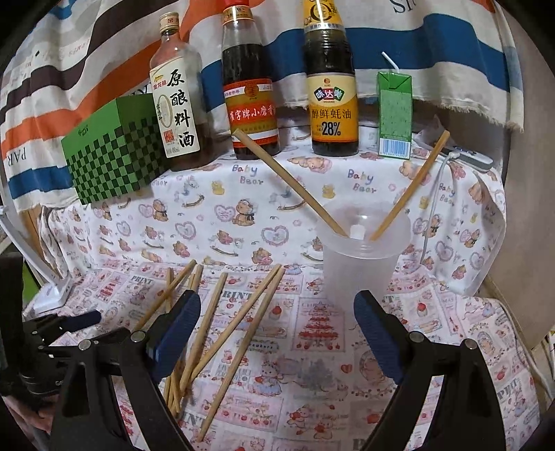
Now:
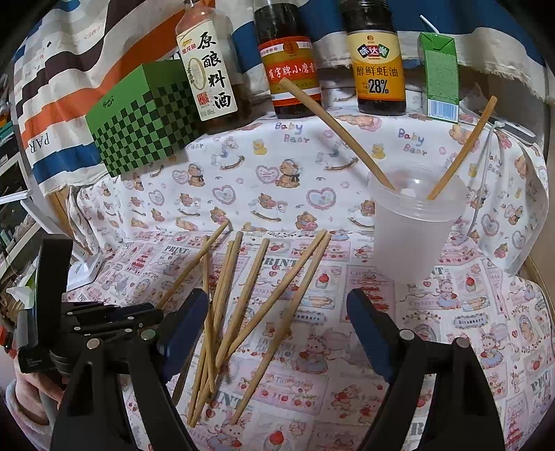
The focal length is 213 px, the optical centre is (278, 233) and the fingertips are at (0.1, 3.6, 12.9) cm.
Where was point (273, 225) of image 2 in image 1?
[231, 260]
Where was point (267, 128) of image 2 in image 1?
[225, 169]
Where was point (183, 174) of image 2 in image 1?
[148, 208]
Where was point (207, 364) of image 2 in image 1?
[172, 388]
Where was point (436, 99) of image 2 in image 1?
[388, 137]
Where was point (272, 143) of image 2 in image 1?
[229, 184]
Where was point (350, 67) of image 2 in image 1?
[307, 108]
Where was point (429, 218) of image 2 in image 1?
[372, 256]
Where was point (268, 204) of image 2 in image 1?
[226, 240]
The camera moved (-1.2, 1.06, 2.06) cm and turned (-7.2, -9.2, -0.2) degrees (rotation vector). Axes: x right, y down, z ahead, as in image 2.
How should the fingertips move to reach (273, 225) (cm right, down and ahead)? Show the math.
In image 1: (231, 260)
Lens distortion: small
Without the rotation = (231, 260) rotated by (7.2, 9.2, 0.2) degrees = (266, 233)
Parallax in y = 233 - 225 = 8 px, too small to triangulate
Depth ~ 30.2 cm
Right of the camera = (x - centre x) * depth / focal length = (273 - 278) * 30.2 / 213 = -0.7 cm
Down from the camera = (y - centre y) * depth / focal length = (225 - 233) * 30.2 / 213 = -1.1 cm
From the fingertips = (right, down, depth) - fingertips = (-0.7, -1.1, 30.2) - (0.1, 3.6, 12.9) = (-0.8, -4.7, 17.3) cm
If I closed now, would that point be between the fingertips? no
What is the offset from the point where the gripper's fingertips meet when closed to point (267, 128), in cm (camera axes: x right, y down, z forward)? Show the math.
In image 1: (225, 169)
Lens distortion: too large to triangulate
Depth ~ 21.3 cm
Right of the camera ~ -1.1 cm
Down from the camera ~ -11.6 cm
From the fingertips = (right, down, depth) - fingertips = (-1.1, -11.6, 21.3) - (0.1, 3.6, 12.9) = (-1.2, -15.2, 8.4) cm
If I closed now, would that point be between the fingertips? no
